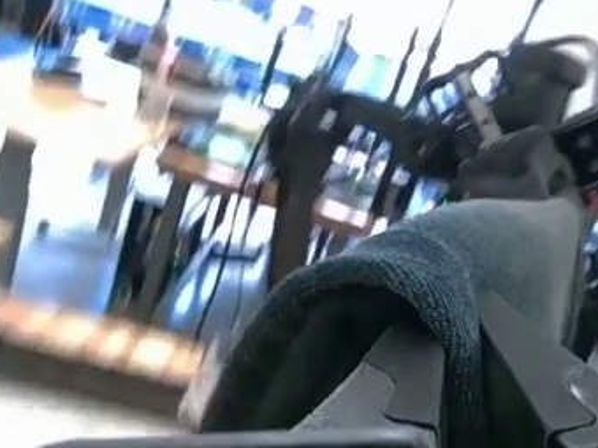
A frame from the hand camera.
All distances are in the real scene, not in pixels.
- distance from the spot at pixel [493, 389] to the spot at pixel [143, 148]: 6 ft
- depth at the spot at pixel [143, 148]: 6 ft
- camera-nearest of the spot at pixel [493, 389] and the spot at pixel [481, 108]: The spot at pixel [493, 389]
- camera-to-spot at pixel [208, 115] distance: 8 ft
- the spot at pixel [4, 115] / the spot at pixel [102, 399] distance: 4 ft
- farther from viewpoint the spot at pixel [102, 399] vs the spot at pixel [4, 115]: The spot at pixel [4, 115]
